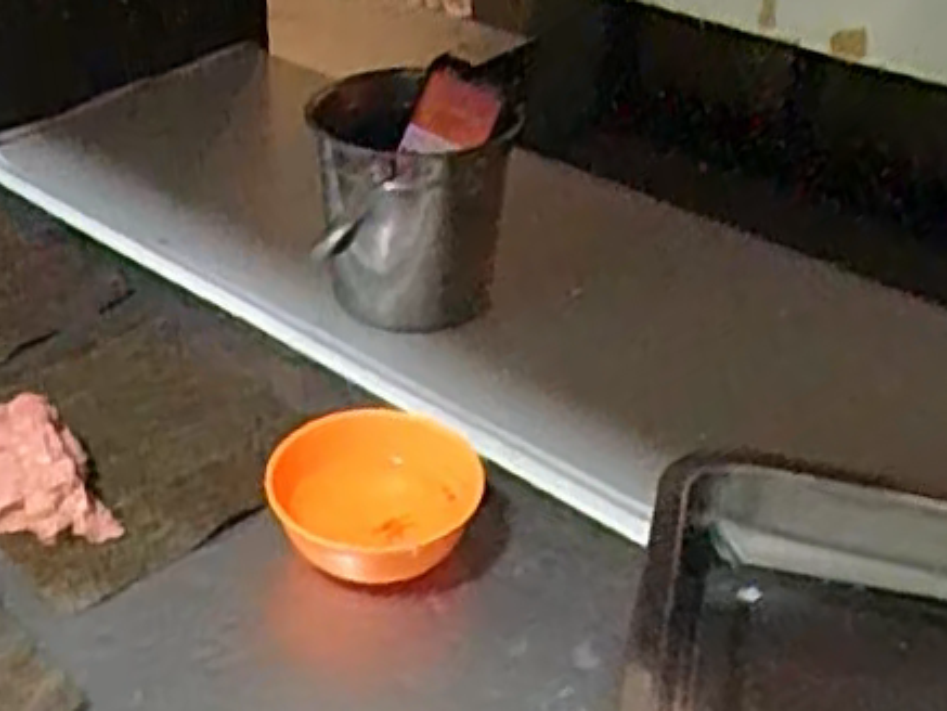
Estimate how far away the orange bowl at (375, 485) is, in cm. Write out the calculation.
Endpoints: (262, 485), (486, 485)
Actual size ≈ 11.3 cm
Size in pixels = 486 − 262 = 224 px
Focal length ≈ 1330 px
Distance from the camera = focal length × actual size ÷ size in pixels = 1330 × 11.3 ÷ 224 = 67.1 cm
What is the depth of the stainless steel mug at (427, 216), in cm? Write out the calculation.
Endpoints: (413, 66), (413, 333)
Actual size ≈ 17.3 cm
Size in pixels = 333 − 66 = 267 px
Distance from the camera = focal length × actual size ÷ size in pixels = 1330 × 17.3 ÷ 267 = 86.2 cm
